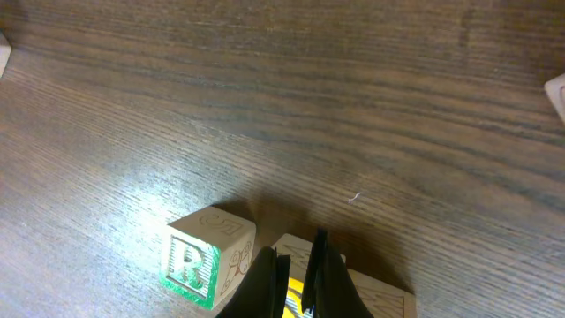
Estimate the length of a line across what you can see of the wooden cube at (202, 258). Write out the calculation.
Real span ≈ 4.2 cm
Edge pixels: (187, 298), (222, 210)
Span in pixels = √((222 - 187)² + (298 - 210)²) = 95 px
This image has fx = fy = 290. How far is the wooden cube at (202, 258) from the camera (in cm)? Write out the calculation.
Distance from the camera = focal length · real span / span in pixels = 290 · 4.2 / 95 = 12.8 cm
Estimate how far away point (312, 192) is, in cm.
12.8
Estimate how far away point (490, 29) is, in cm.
9.7
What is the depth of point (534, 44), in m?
0.09
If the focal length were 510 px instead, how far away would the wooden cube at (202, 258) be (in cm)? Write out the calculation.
Distance from the camera = focal length · real span / span in pixels = 510 · 4.2 / 95 = 22.5 cm
